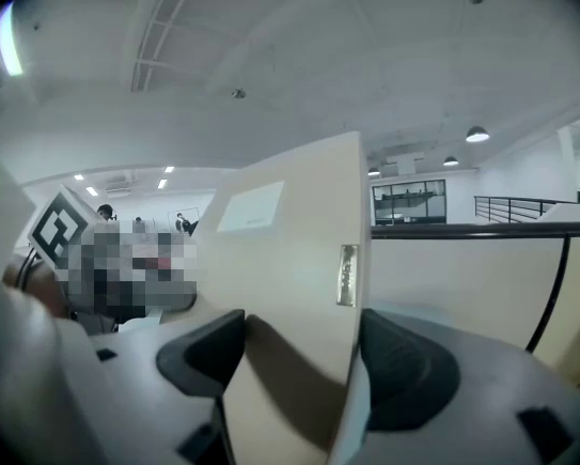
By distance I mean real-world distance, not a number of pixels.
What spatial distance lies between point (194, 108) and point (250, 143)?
1.338 metres

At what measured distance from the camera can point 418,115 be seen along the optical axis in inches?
117.03

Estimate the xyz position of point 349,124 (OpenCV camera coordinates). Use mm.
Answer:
(1606, -2985, 3734)

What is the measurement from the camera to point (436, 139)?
384.8cm

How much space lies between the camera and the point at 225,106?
256.9 centimetres

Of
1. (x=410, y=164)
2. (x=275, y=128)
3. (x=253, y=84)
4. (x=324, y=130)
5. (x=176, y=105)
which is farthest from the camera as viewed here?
(x=410, y=164)

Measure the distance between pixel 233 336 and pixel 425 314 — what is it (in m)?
0.618

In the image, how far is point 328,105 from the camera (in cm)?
302.0

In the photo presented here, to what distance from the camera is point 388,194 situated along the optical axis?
6.276 m

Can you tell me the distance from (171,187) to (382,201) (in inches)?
355.79

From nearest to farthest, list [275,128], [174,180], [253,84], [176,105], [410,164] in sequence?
1. [176,105]
2. [253,84]
3. [275,128]
4. [410,164]
5. [174,180]

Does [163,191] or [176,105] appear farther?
[163,191]

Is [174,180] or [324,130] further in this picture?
[174,180]

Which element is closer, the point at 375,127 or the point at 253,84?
the point at 253,84

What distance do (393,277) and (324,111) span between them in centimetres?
412.2

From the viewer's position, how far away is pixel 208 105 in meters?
2.357

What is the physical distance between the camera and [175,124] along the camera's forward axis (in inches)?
83.43

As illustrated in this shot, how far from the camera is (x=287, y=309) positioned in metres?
0.087

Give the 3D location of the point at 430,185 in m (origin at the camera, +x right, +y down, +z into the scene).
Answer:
(5.783, -1.948, 5.076)

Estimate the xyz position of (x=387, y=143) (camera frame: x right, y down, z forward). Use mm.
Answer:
(3410, -3171, 4671)

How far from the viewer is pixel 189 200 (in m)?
5.984

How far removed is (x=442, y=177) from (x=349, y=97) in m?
5.251

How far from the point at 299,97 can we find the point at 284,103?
13.45 inches
